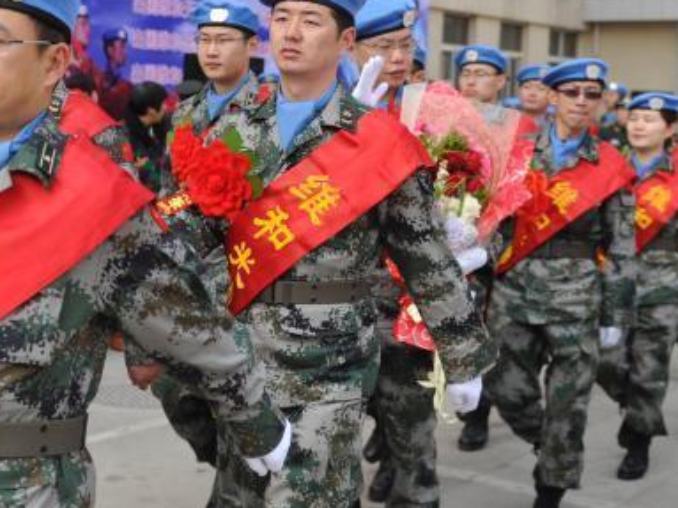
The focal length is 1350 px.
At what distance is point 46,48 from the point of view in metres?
2.72

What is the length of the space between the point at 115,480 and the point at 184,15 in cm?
1045

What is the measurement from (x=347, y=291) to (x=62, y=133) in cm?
130

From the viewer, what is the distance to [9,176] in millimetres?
2597

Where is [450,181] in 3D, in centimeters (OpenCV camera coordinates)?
(44, -29, 533)

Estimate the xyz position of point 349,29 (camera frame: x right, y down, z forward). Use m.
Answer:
(0.03, -0.67, 4.05)

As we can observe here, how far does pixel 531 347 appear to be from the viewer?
5.98 metres

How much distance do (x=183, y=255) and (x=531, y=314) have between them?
334 cm

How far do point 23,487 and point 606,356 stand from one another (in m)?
4.69

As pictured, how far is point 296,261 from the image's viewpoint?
3.82m

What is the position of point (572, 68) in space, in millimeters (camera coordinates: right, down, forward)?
(1057, -844, 6187)

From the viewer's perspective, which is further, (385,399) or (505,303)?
(505,303)

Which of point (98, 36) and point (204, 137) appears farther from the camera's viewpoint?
point (98, 36)

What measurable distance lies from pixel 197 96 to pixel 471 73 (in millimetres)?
1337

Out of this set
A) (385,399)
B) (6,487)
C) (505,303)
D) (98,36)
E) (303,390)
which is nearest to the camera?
(6,487)

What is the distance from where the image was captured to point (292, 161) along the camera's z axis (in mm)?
3939

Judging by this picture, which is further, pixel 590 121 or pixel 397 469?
pixel 590 121

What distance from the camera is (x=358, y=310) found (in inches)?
153

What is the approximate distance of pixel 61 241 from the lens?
2.58 meters

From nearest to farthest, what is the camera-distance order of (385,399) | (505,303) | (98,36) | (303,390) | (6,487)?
(6,487)
(303,390)
(385,399)
(505,303)
(98,36)

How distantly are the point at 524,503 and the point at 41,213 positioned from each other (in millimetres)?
4272

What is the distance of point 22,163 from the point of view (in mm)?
2609

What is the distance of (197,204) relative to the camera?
392 centimetres
